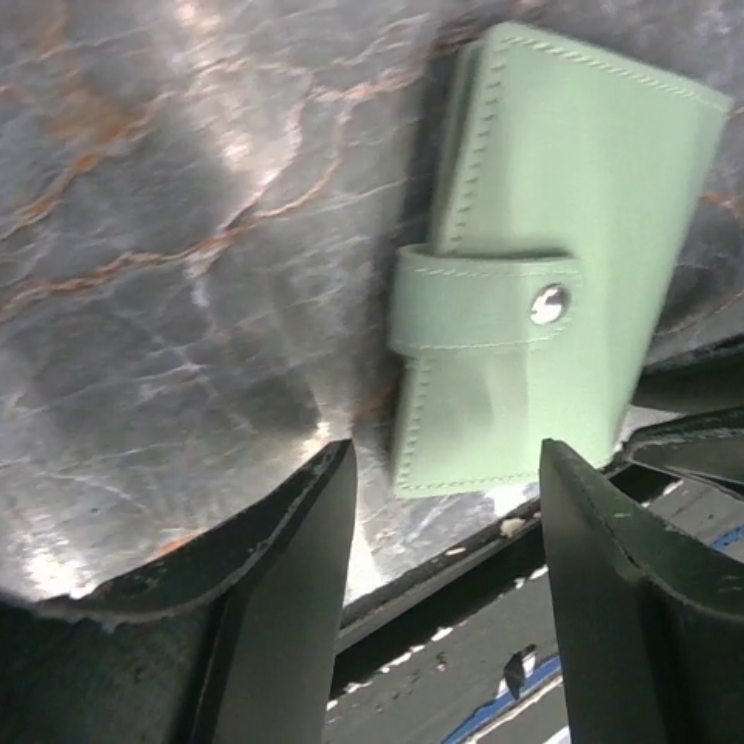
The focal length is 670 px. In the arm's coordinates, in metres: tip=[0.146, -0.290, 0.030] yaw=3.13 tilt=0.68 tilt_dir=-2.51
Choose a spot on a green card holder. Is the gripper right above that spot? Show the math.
Green card holder: pixel (529, 287)
Going straight down, the gripper lands at: (422, 435)
Offset right in the image ≈ 0.023 m
Offset up in the image ≈ 0.034 m
Image right, in the arm's axes = (cos(yaw), sin(yaw)) = (cos(3.13), sin(3.13)) = (-1.000, 0.012)
Image up, in the arm's axes = (-sin(yaw), cos(yaw)) = (-0.012, -1.000)
Move = offset right · image right + offset up · image up = 0.023 · (-1.000, 0.012) + 0.034 · (-0.012, -1.000) = (-0.023, -0.034) m
Goal = tip + move = (0.146, -0.290) + (-0.023, -0.034) = (0.123, -0.324) m
Distance to move = √((-0.023)² + (-0.034)²) = 0.041 m
Lined up (within 0.02 m)? 0.041 ≥ 0.02, so no
